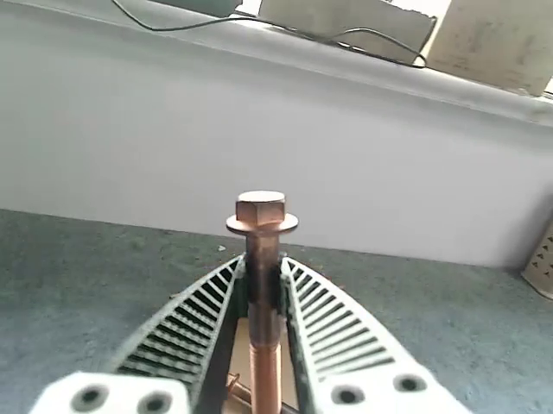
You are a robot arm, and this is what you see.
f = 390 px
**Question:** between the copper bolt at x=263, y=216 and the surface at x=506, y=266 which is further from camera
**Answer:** Of the copper bolt at x=263, y=216 and the surface at x=506, y=266, the camera is farther from the surface at x=506, y=266.

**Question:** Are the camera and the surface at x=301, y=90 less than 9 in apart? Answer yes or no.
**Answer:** No

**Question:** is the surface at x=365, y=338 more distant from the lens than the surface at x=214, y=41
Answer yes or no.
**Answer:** No

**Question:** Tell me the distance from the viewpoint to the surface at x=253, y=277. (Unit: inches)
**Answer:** The photo places the surface at x=253, y=277 at a depth of 4.8 in.

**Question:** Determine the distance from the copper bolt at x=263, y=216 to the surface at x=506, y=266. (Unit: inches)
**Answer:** The copper bolt at x=263, y=216 and the surface at x=506, y=266 sit about 26.0 in from each other.

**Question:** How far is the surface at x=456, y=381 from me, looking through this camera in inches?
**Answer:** Along the camera's viewing axis, the surface at x=456, y=381 is 15.5 in out.

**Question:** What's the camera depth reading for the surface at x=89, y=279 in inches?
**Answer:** In camera coordinates, the surface at x=89, y=279 has a depth of 16.1 in.

